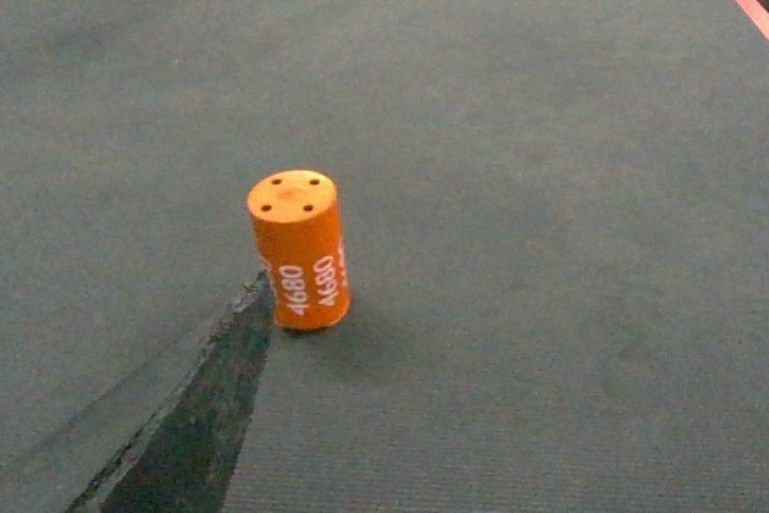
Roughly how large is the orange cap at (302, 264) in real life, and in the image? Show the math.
Physical size ≈ 8.6 cm
Edges: (287, 172), (314, 329)
Size in the image = √((314 - 287)² + (329 - 172)²) = 159 px
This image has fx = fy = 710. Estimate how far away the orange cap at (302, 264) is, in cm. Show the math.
Depth = focal length × physical size / size in the image = 710 × 8.6 / 159 = 38.4 cm
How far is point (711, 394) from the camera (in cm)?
35.6
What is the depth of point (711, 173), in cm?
53.6
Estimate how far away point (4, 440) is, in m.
0.33
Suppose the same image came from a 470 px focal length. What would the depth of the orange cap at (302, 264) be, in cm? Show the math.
Depth = focal length × physical size / size in the image = 470 × 8.6 / 159 = 25.4 cm
